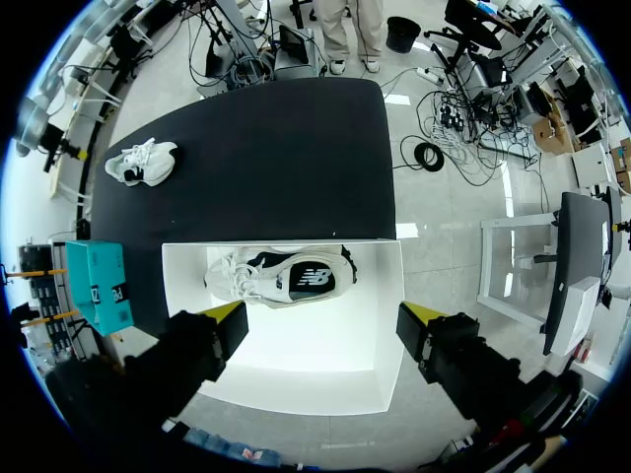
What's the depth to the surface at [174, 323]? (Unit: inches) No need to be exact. It's about 3 inches away.
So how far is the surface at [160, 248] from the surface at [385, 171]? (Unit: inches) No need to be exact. 23 inches or so.
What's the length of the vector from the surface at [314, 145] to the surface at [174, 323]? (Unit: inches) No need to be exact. I get 16 inches.
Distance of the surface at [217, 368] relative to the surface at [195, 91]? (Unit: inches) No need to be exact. Roughly 80 inches.
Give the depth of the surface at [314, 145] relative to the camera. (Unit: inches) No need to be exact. It's 16 inches away.
